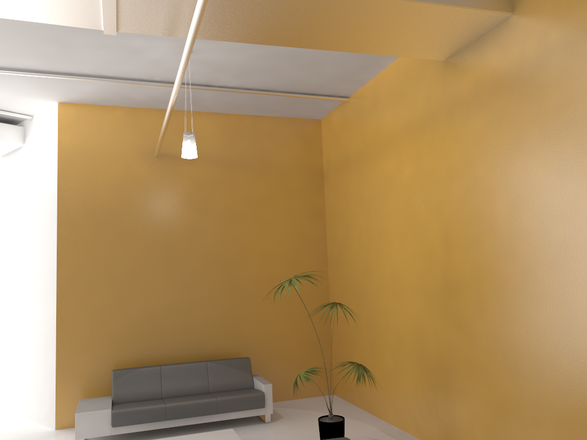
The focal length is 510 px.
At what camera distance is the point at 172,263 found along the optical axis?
295 inches

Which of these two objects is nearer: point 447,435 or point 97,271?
point 447,435

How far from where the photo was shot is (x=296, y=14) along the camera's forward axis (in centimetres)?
416

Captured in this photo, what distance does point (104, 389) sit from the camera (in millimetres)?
7009

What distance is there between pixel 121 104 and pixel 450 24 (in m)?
4.88

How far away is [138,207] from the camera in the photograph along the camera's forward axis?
7.43 meters

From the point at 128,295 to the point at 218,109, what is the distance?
3086 mm

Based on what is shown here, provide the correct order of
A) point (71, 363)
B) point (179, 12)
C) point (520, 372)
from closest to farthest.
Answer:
point (179, 12) < point (520, 372) < point (71, 363)

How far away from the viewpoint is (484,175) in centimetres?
475

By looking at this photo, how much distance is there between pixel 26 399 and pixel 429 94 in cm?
695

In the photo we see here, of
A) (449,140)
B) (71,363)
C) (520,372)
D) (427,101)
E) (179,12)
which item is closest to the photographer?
(179,12)

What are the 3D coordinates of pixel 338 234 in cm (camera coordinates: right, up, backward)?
(70, -22, -790)

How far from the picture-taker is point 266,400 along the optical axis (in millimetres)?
6675

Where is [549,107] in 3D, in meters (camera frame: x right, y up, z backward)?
(2.03, 0.89, -4.04)

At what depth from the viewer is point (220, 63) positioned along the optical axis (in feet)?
20.1

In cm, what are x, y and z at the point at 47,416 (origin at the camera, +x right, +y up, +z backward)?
(-336, -268, -693)

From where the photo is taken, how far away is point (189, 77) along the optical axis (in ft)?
21.4

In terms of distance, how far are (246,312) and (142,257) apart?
69.3 inches

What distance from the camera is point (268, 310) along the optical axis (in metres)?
7.89

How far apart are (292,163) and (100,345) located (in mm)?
3972

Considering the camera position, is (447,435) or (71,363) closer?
(447,435)

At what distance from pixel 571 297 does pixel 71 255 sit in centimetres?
611

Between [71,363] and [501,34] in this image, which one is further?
[71,363]
